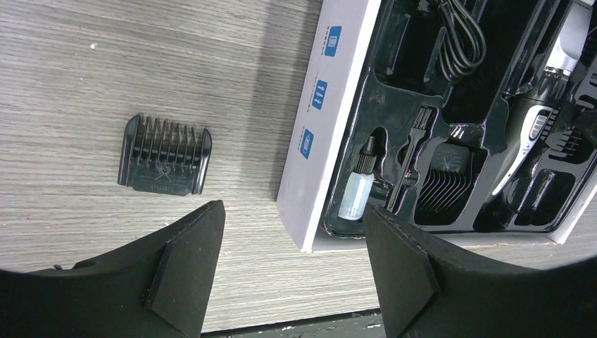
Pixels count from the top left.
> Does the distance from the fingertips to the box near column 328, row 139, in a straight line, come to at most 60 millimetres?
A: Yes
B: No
A
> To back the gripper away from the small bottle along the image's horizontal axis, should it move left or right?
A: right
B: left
B
